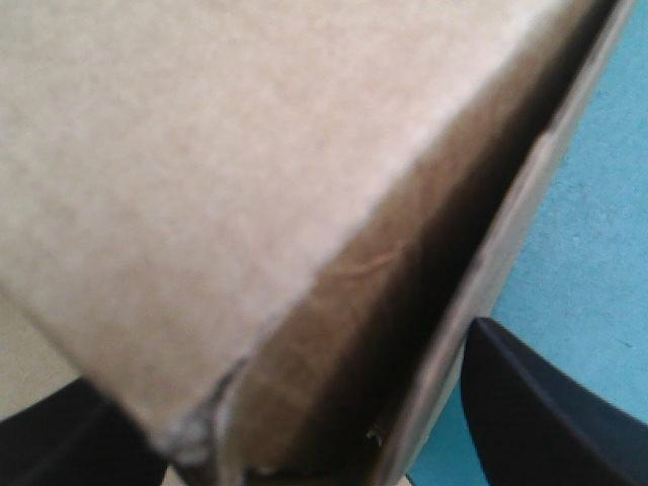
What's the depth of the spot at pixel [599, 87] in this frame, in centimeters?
24.7 centimeters
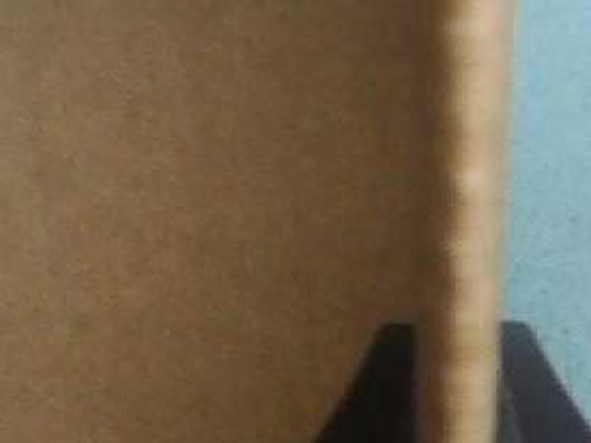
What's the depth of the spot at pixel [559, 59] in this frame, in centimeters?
35.5 centimeters
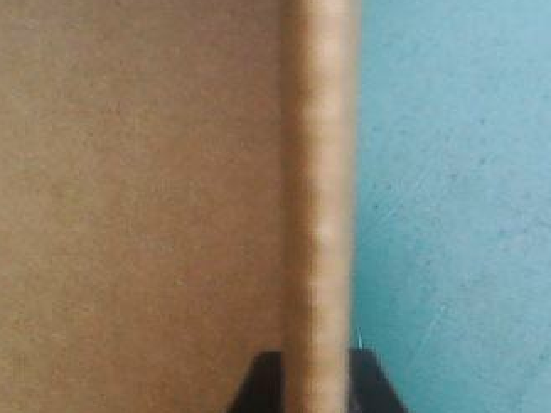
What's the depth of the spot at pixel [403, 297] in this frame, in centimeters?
33.3 centimeters
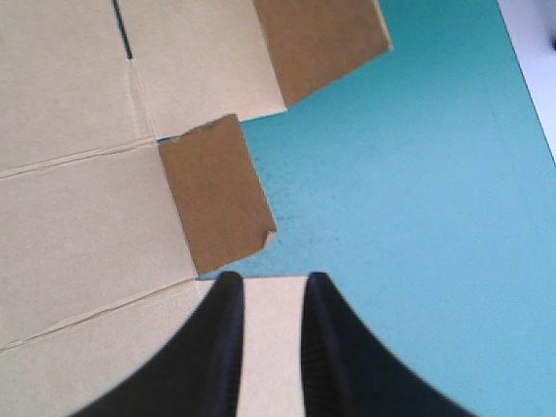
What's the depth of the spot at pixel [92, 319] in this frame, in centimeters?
30.3 centimeters
